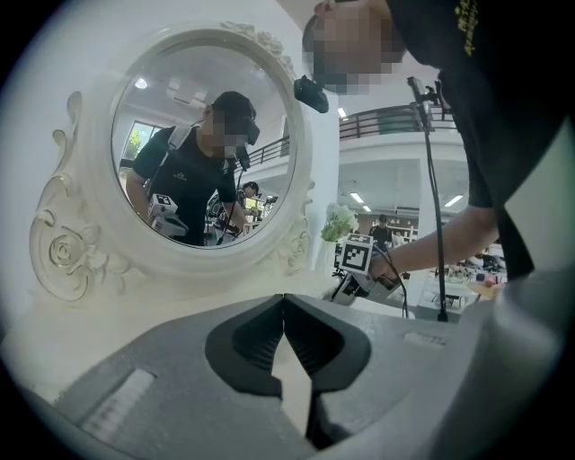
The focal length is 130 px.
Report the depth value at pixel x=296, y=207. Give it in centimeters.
Estimated at 40.6 centimeters.
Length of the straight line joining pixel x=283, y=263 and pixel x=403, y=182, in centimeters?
roughly 410.3 centimeters
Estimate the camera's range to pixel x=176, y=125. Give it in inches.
Depth: 7.0 inches.
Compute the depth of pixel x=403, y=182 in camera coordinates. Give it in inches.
That's 109.5 inches.
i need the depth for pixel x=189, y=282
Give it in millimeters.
Looks like 200 millimeters.
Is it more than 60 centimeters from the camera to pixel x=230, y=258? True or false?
False
